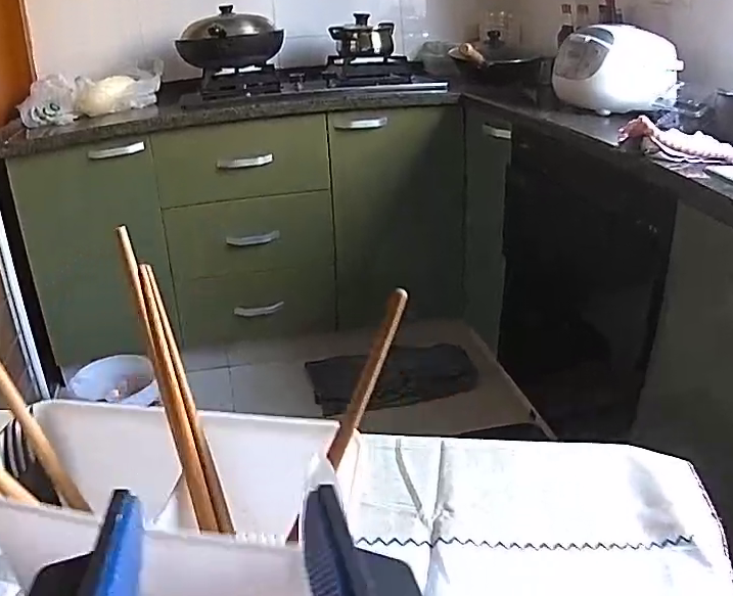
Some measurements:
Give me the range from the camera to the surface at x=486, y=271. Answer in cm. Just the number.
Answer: 178.3
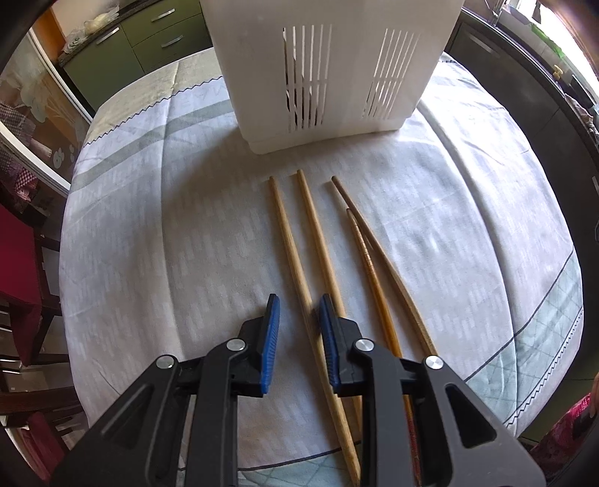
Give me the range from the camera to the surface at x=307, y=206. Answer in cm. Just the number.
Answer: 14.4
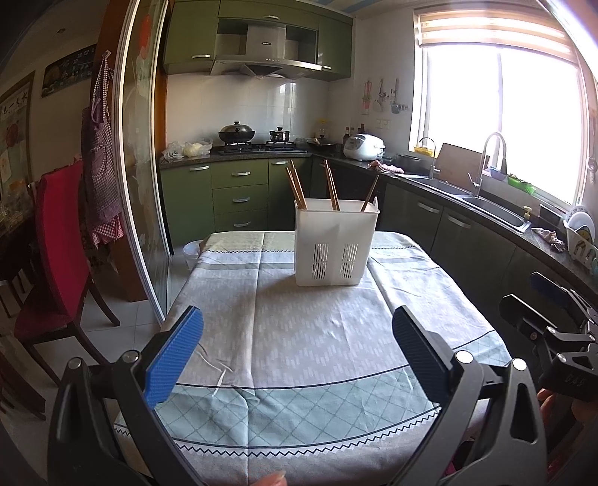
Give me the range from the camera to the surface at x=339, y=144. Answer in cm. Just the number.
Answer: 202.5
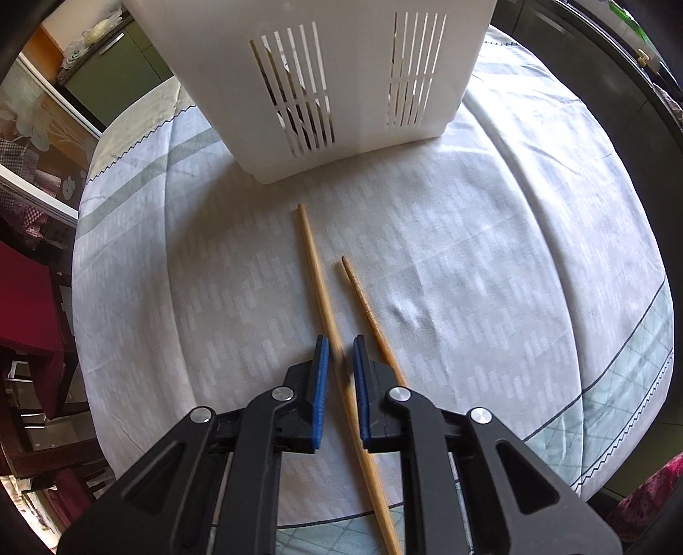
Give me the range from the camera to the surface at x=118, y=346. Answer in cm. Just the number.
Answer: 14.0
